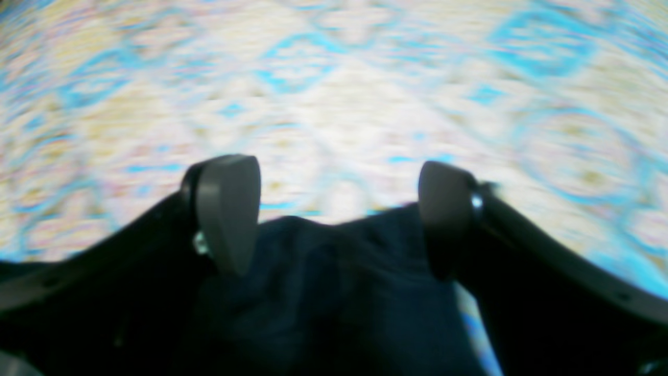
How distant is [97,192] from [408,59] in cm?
33.2

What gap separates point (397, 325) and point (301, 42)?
30.5cm

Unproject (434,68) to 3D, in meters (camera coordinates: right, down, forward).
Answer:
(0.099, -0.119, 0.284)

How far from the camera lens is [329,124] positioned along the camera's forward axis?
27.1 cm

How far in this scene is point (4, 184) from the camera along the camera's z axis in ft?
0.948

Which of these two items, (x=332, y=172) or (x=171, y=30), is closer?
(x=332, y=172)

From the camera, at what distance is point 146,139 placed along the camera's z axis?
291 millimetres

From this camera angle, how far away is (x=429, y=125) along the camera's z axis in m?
0.256

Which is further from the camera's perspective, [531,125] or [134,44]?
[134,44]

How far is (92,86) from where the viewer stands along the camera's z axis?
1.107 feet

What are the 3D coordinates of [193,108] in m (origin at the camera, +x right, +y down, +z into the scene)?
(-0.149, -0.085, 0.302)

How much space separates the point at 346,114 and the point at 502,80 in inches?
5.89

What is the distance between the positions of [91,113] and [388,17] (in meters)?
0.352

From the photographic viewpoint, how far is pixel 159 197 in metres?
0.259

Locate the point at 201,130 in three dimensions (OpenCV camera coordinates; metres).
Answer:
(-0.134, -0.058, 0.287)

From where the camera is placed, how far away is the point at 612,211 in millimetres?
206

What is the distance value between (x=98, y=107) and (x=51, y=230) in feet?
0.473

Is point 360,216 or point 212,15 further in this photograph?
point 212,15

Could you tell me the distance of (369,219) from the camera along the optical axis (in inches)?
7.44

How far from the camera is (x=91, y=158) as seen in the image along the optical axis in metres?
0.289

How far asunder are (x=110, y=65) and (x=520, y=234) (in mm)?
459
